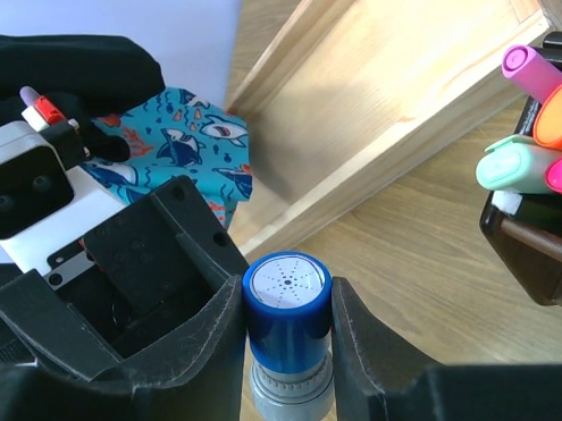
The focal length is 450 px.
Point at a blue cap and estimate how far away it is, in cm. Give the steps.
Location: (286, 285)
Edge pixels: (287, 251), (287, 372)
Size in pixels = 372 - 251 = 121 px
True size ≈ 3.8 cm
Distance from the camera = focal length * true size / size in pixels = 450 * 3.8 / 121 = 14.1 cm
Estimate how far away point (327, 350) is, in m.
0.148
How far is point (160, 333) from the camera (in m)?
0.226
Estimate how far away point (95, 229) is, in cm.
21.7
